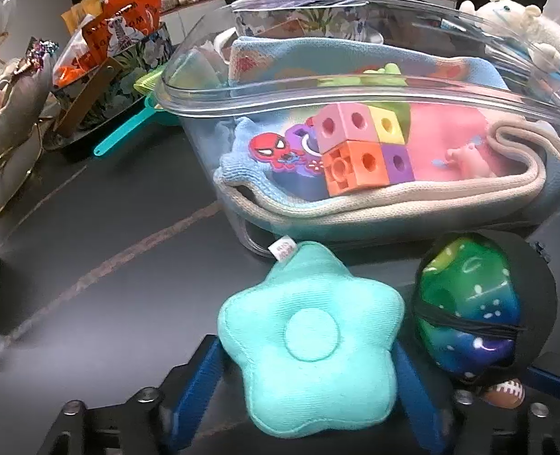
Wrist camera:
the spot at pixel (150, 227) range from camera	0.16 m
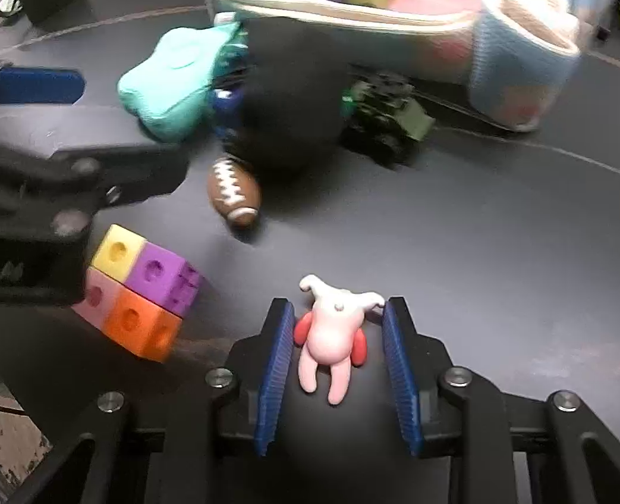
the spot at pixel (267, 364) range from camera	0.09 m
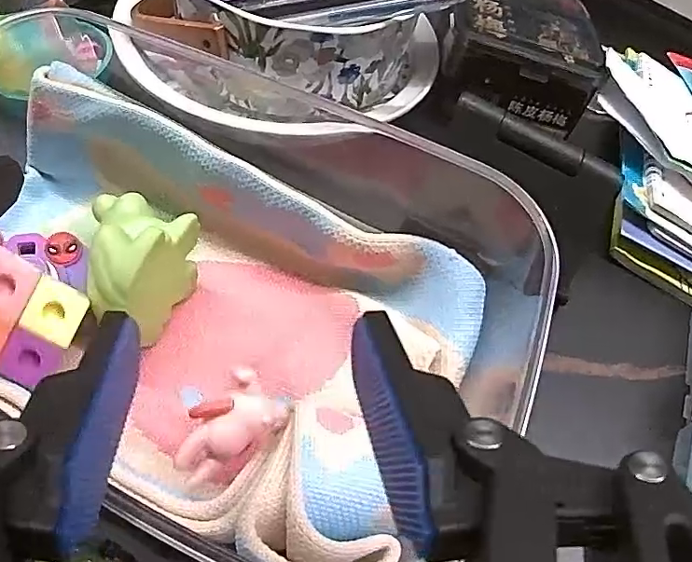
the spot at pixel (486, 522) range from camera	0.07 m
